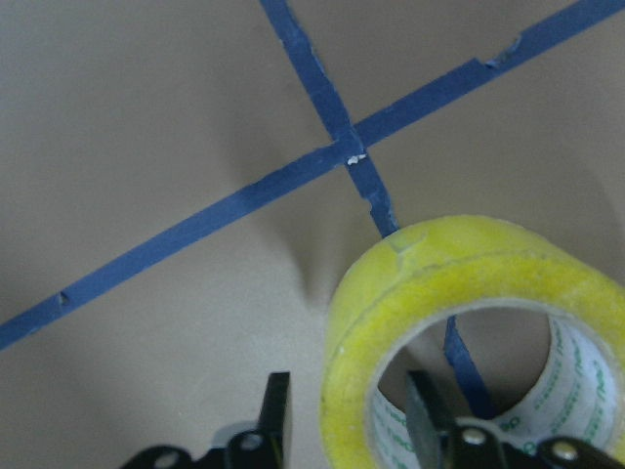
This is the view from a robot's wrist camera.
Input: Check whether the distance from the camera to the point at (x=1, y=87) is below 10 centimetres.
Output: no
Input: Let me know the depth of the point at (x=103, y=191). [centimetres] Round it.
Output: 18 centimetres
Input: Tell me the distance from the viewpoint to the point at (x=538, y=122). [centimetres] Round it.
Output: 17 centimetres
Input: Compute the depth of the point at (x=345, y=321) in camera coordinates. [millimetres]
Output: 147 millimetres
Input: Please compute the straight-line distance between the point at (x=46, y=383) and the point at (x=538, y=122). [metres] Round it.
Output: 0.24 metres
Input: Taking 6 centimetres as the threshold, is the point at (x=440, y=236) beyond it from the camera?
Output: yes
